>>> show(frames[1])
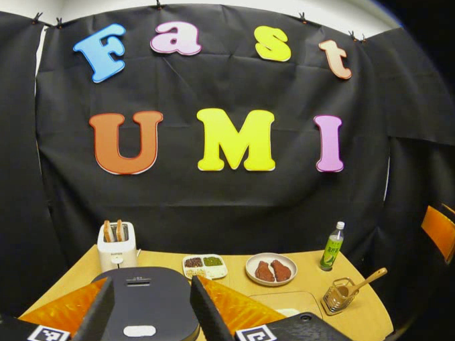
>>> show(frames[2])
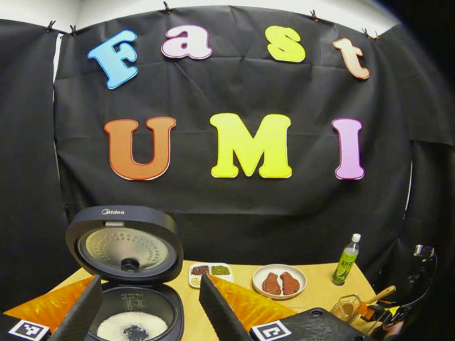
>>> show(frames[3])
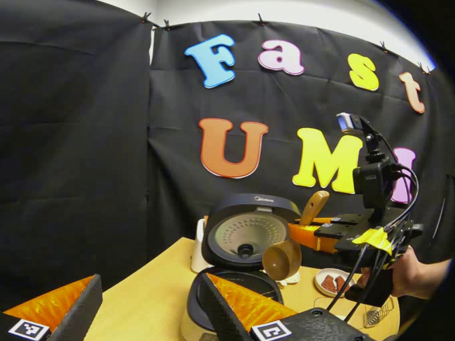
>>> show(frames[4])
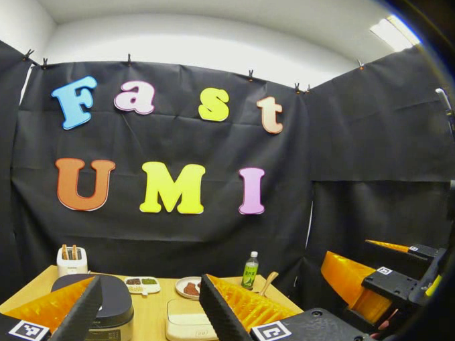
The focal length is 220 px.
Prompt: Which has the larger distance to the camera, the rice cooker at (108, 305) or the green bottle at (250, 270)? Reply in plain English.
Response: Between the rice cooker at (108, 305) and the green bottle at (250, 270), the object deeper in the scene is the green bottle.

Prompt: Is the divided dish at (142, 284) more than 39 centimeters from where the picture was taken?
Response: yep

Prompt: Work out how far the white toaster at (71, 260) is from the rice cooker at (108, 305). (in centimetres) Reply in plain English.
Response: The real-world distance between the white toaster at (71, 260) and the rice cooker at (108, 305) is approximately 40.7 centimeters.

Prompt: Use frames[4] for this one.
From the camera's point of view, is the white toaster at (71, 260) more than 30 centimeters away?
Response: yep

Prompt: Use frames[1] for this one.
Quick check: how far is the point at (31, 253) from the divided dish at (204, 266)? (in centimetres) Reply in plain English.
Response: Between the point at (31, 253) and the divided dish at (204, 266), the distance is 75.0 centimeters.

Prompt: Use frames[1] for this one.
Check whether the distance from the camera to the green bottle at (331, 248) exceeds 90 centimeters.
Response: nope

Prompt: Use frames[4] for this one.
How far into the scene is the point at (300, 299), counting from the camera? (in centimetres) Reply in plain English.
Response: From where the picture was taken, the point at (300, 299) is about 110.4 centimeters away.

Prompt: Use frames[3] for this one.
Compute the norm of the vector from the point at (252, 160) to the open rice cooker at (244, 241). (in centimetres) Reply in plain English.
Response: A string stretched from the point at (252, 160) to the open rice cooker at (244, 241) would measure 55.1 centimeters.

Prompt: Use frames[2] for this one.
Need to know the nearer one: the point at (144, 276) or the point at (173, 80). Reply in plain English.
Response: Comparing the point at (144, 276) and the point at (173, 80), the smaller distance from the camera belongs to the point at (144, 276).

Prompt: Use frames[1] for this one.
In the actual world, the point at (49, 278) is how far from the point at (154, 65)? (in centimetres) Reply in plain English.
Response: The estimated distance from the point at (154, 65) to the point at (49, 278) is 123.7 centimeters.

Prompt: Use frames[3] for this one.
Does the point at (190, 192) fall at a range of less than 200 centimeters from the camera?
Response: yep

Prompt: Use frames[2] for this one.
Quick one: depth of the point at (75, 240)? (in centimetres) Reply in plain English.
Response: The point at (75, 240) appears at a camera distance of 27.0 centimeters.

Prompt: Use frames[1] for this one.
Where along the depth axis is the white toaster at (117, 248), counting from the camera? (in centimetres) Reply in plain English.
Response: The z-distance from the camera to the white toaster at (117, 248) is 47.3 centimeters.

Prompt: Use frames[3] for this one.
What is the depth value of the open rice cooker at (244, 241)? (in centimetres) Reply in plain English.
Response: The estimated depth of the open rice cooker at (244, 241) from the camera is 47.0 centimeters.

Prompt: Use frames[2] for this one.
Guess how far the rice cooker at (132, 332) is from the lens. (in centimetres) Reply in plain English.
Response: From the lens, the rice cooker at (132, 332) is about 28.6 centimeters away.

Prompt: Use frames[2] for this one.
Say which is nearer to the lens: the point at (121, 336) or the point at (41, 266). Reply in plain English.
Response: Of the point at (121, 336) and the point at (41, 266), nearest the camera position is the point at (121, 336).

